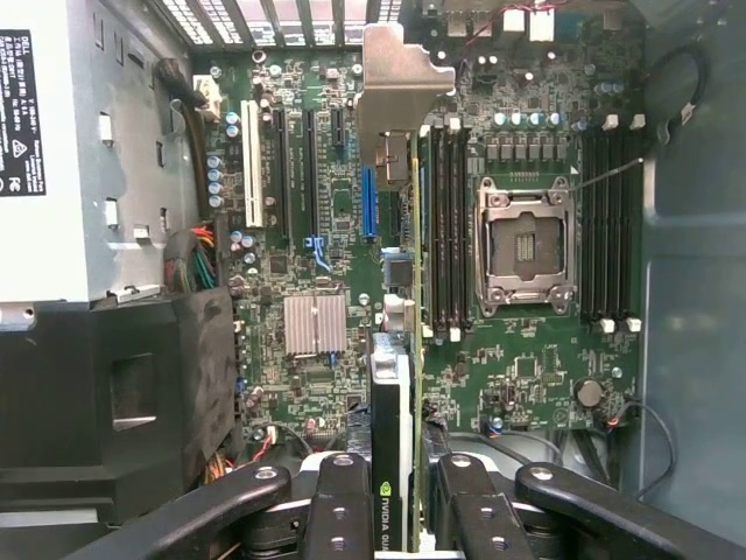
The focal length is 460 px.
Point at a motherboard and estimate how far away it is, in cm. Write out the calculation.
Pixel: (527, 256)
Edge pixels: (229, 236), (638, 216)
Apparent size = √((638 − 229)² + (236 − 216)²) = 409 px
Physical size ≈ 30.3 cm
Depth = focal length × physical size / apparent size = 460 × 30.3 / 409 = 34.1 cm
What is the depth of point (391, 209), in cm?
33.5
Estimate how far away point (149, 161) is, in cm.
25.5
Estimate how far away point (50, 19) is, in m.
0.182
